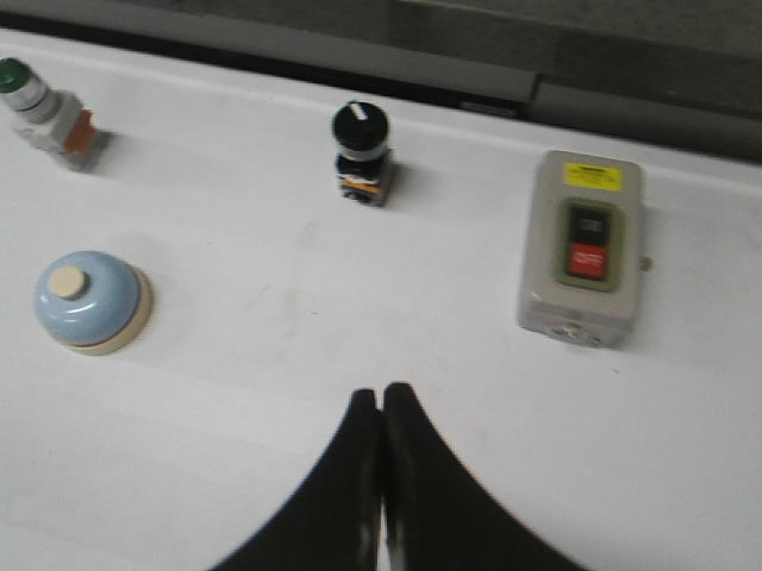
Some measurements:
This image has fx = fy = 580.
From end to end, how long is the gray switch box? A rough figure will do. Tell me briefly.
11 centimetres or so.
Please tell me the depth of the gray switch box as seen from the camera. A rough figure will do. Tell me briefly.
Looks like 32 centimetres.
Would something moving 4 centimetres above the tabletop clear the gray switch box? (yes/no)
no
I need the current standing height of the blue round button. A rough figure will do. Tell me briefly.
Its top is 4 centimetres up.
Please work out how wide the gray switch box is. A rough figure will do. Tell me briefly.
It measures about 6 centimetres.
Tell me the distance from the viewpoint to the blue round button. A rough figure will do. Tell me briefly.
Approximately 34 centimetres.
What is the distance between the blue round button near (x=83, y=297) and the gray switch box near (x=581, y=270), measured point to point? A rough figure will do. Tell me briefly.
About 28 centimetres.
